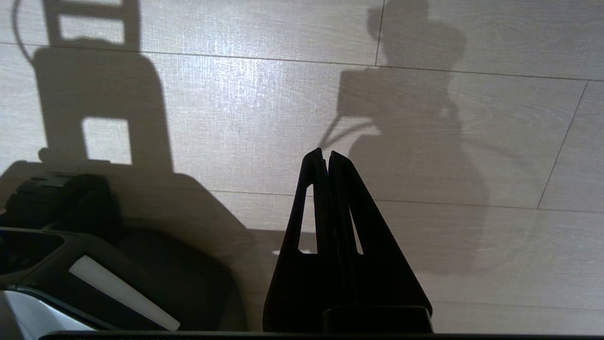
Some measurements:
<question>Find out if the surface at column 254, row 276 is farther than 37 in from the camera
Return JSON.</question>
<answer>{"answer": false}</answer>
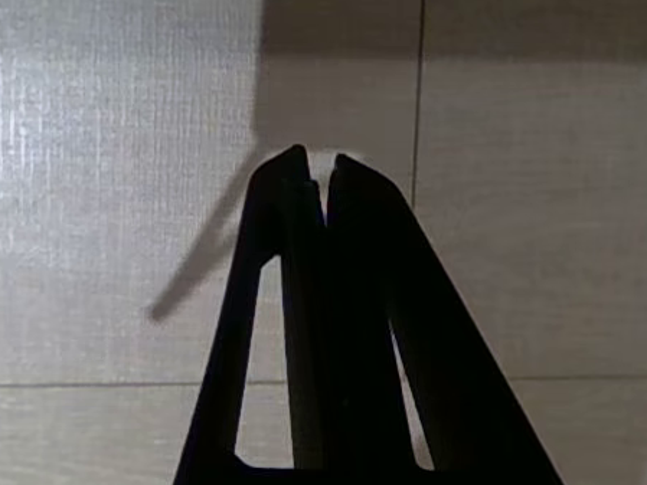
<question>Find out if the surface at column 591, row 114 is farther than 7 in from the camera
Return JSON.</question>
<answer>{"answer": true}</answer>
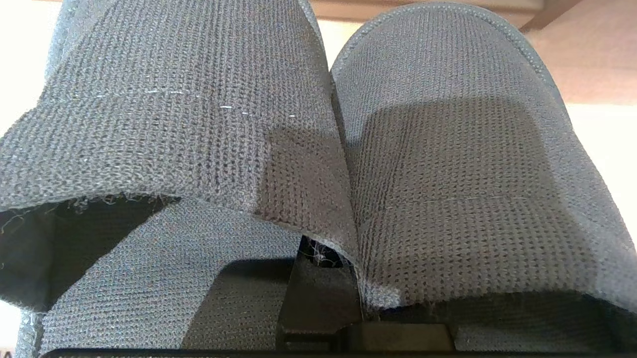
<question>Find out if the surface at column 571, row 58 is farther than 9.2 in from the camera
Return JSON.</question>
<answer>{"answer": true}</answer>
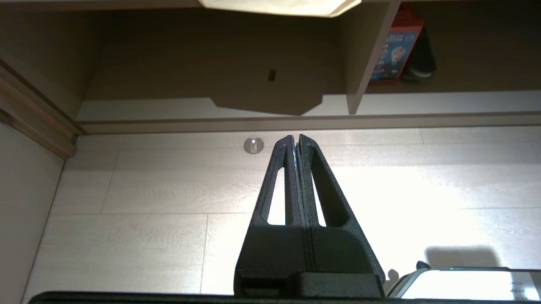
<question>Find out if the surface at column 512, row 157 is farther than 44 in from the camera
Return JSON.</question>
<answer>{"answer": false}</answer>
